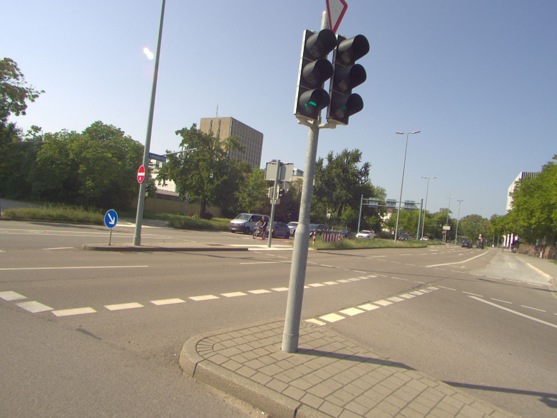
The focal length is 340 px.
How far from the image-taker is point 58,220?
22111mm

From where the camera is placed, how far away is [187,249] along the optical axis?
1284 centimetres

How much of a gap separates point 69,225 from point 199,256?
13.9m

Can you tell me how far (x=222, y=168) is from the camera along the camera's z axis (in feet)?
138

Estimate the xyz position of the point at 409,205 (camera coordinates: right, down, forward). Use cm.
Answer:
(2376, -62, 6237)

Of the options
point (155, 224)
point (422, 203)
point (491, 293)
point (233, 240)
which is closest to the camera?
point (491, 293)

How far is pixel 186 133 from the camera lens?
42.1m

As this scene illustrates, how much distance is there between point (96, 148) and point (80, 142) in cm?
142

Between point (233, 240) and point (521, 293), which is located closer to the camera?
point (521, 293)

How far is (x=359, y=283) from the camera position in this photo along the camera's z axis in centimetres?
934

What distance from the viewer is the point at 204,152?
4565cm

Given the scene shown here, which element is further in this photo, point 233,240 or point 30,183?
point 30,183

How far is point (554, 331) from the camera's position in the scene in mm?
6839

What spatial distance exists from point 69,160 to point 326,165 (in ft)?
184

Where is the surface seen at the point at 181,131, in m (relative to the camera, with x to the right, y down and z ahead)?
(-12.96, -9.94, 46.30)

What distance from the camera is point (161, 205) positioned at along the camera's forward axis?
168 feet

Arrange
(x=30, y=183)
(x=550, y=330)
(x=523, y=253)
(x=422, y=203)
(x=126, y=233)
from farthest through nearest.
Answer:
(x=523, y=253)
(x=422, y=203)
(x=30, y=183)
(x=126, y=233)
(x=550, y=330)

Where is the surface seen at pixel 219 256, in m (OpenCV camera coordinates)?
(-2.13, 1.64, 12.36)

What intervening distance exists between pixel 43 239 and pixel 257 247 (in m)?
9.12

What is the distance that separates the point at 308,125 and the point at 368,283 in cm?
697

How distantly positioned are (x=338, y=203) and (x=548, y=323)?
235 feet

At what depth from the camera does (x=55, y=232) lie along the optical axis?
15.3m

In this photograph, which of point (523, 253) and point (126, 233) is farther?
point (523, 253)
